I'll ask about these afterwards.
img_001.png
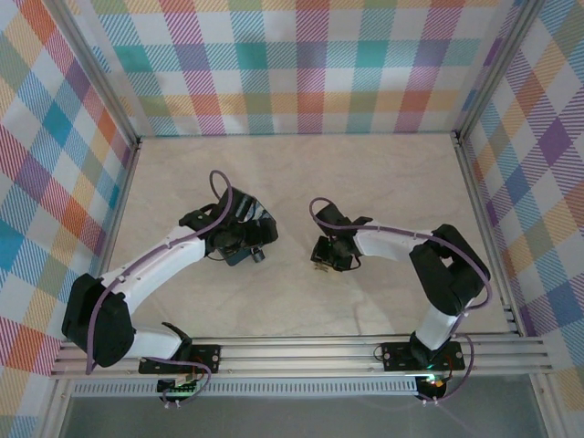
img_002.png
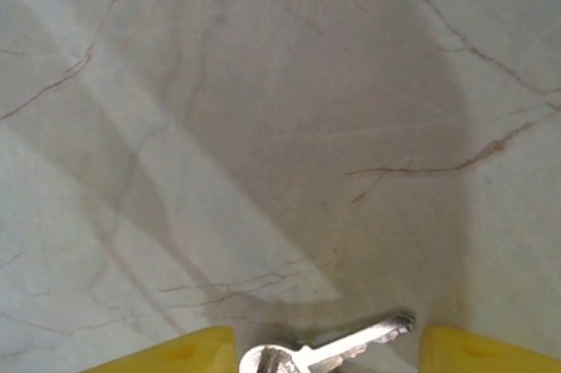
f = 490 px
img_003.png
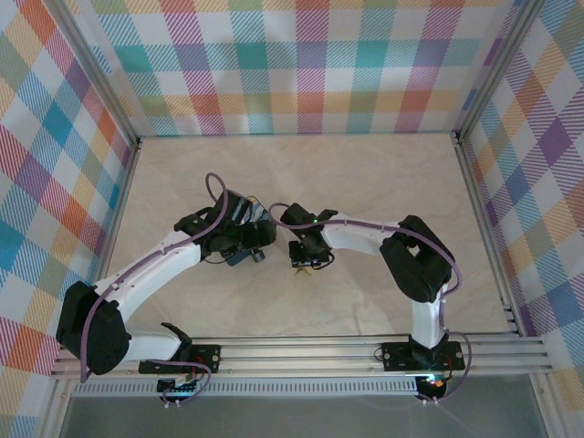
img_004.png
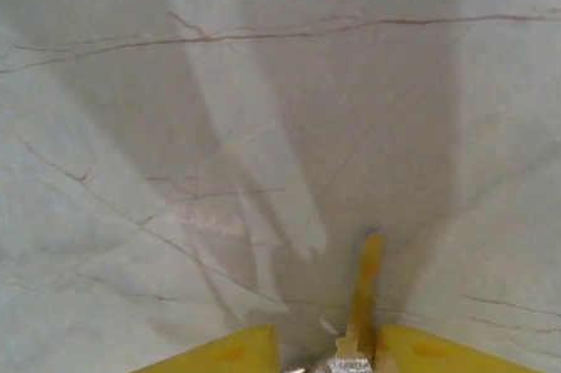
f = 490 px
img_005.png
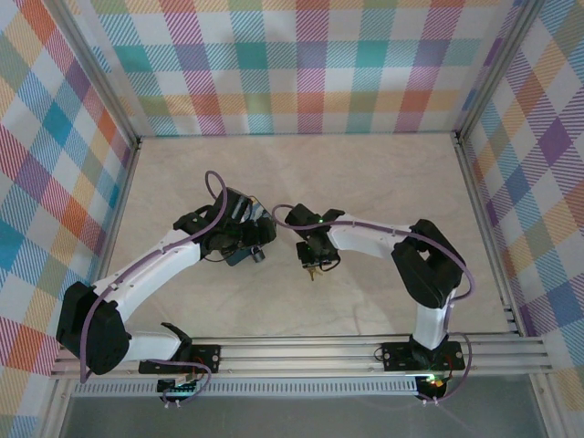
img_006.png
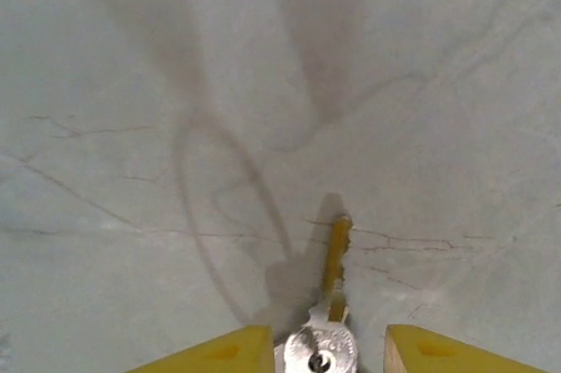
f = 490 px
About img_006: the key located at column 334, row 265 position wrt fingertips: right: 0.00m, up: 0.01m, forward: 0.02m
